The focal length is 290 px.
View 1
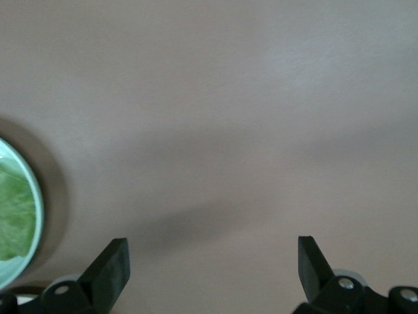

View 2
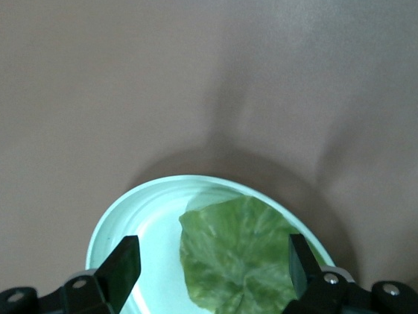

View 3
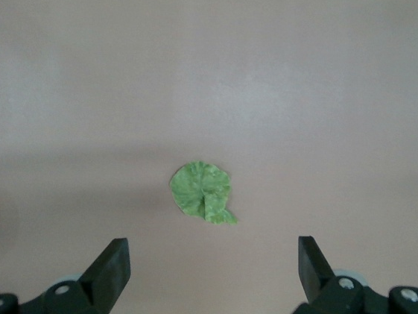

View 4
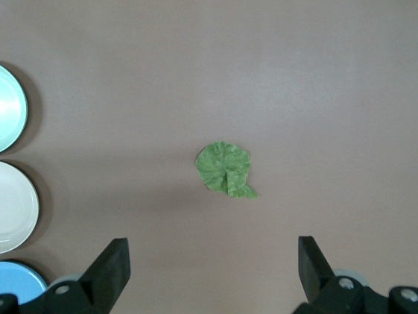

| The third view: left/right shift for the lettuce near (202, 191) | 4.4 centimetres left |
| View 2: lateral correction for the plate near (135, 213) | left |
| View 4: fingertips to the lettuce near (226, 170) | 44.0 centimetres |
